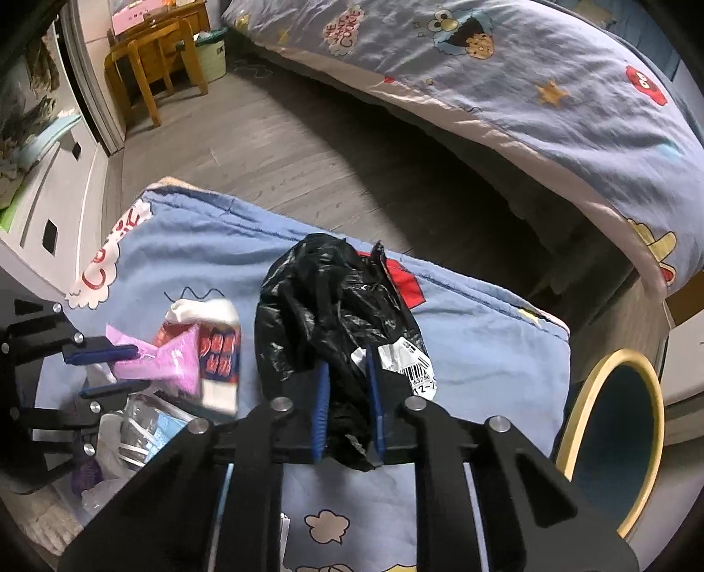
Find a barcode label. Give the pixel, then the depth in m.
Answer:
(409,361), 0.121 m

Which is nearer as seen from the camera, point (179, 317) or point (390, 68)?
point (179, 317)

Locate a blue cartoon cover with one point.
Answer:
[506, 75]

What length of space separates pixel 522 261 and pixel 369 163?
0.441 metres

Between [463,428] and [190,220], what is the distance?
0.264 metres

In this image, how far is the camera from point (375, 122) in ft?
2.355

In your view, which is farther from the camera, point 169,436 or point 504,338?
point 504,338

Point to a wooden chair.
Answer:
(144, 82)

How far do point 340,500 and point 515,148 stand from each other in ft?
1.357

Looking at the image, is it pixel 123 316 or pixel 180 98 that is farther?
pixel 180 98

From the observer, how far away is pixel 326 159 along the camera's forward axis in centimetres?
63.1

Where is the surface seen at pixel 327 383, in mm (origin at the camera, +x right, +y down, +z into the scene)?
(-8, 34, 93)

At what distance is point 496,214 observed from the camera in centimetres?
58.3

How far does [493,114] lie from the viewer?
0.285 metres

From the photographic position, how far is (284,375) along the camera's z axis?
130 millimetres

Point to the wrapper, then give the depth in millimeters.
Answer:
(172,361), 143 millimeters

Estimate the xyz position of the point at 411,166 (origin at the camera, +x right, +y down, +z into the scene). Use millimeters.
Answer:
(163, -314, 634)

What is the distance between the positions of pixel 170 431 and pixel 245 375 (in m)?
0.073

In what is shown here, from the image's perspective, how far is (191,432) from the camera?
0.059 m

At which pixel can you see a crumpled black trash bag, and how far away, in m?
(330,299), 0.122 m

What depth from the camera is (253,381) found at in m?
0.182

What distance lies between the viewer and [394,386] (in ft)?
0.285

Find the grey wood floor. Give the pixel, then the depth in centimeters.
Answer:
[286,145], 65.5 centimeters
